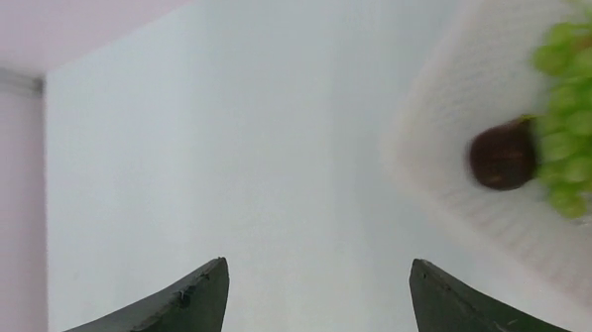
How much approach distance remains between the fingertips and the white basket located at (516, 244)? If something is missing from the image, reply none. 4.5 in
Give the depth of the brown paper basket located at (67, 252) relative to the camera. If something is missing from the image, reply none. none
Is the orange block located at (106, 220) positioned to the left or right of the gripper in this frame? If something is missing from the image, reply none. none
